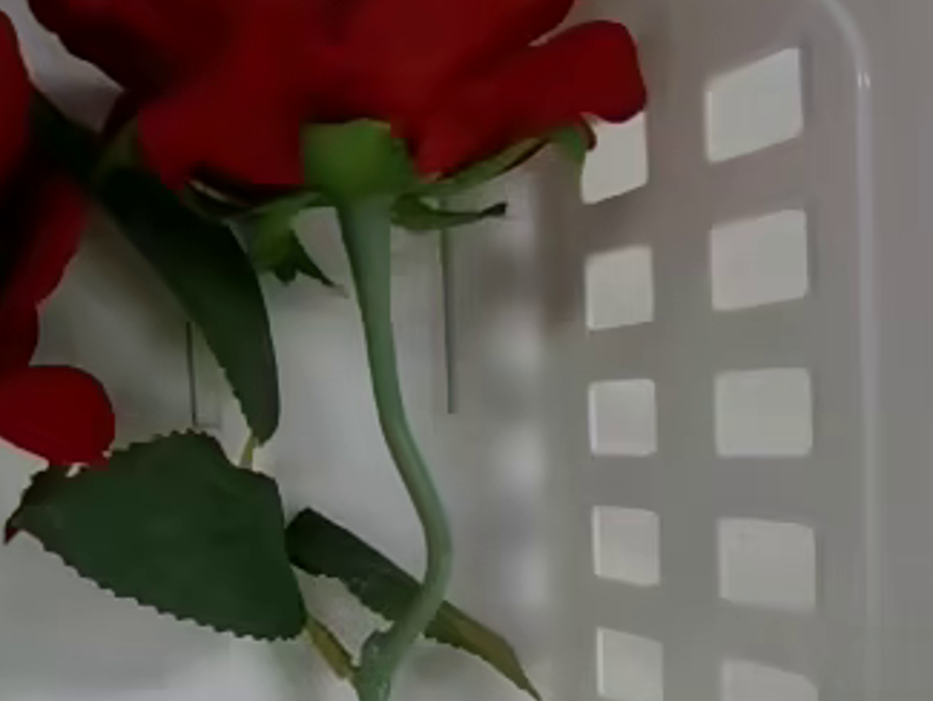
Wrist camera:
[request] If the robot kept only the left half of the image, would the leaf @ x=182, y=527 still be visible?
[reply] yes
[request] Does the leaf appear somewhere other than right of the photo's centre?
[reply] yes
